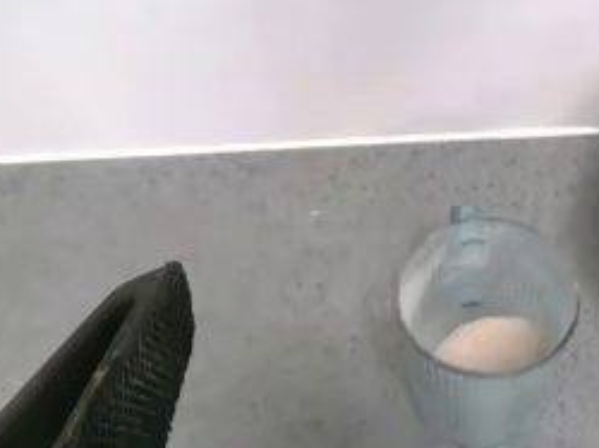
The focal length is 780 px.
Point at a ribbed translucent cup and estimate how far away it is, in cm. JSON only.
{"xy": [480, 403], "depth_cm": 38.1}
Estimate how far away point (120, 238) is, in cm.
51.2
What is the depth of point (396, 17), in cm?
46.4
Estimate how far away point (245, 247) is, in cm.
50.5
